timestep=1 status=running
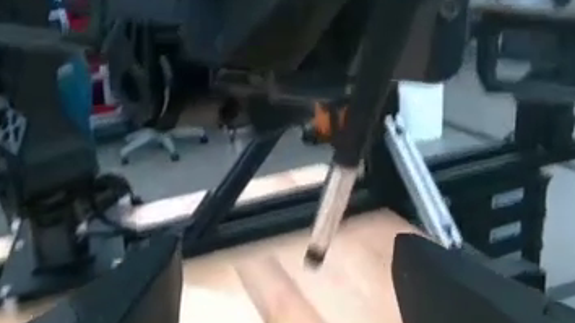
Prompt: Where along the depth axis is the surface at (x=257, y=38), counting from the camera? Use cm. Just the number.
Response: 11.5

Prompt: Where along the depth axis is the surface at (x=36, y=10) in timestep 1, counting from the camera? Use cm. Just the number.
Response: 14.0

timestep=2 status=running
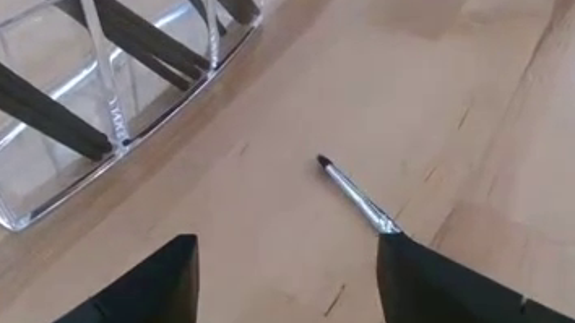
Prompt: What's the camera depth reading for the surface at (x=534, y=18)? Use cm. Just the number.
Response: 30.7

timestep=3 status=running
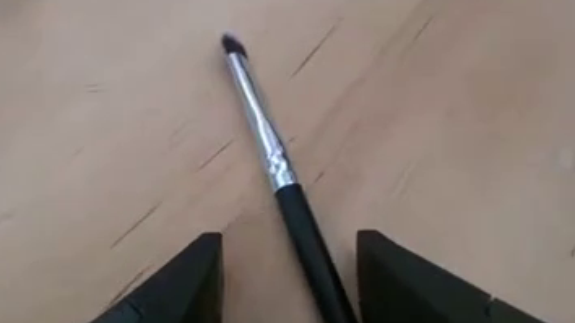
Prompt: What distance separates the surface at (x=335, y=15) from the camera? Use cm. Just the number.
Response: 14.6

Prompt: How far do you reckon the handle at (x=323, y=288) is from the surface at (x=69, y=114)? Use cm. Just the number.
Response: 7.4

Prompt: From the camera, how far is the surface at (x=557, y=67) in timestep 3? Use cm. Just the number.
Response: 14.2

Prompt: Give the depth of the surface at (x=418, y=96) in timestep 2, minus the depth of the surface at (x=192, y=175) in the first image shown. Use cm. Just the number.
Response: -278.4

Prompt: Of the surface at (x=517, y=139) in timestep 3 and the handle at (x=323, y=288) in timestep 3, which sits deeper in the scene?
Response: surface at (x=517, y=139) in timestep 3

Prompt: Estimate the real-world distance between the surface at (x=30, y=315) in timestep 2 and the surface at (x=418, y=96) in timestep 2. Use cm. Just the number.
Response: 19.0

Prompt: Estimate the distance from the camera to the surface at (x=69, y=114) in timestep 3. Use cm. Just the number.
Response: 12.5

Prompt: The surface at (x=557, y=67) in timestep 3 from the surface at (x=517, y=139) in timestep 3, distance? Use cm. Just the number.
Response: 2.7

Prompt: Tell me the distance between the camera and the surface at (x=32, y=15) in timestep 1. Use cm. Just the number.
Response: 14.0

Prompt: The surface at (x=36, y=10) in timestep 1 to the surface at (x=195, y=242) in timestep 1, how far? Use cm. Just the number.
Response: 42.9

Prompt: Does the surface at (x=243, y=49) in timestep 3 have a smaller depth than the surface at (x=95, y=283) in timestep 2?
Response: Yes

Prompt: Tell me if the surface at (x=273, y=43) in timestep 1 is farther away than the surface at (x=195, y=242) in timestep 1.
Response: No

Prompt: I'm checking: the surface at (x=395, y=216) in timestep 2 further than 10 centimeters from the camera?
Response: Yes

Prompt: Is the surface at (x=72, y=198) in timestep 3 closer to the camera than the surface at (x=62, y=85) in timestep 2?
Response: Yes

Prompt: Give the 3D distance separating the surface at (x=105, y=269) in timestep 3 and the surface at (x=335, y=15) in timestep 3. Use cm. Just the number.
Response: 9.0

